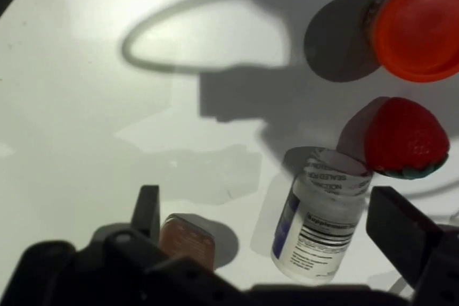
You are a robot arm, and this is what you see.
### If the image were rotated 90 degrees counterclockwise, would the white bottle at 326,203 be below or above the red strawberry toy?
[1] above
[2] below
2

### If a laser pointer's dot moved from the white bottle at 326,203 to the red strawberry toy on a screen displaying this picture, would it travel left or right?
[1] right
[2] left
1

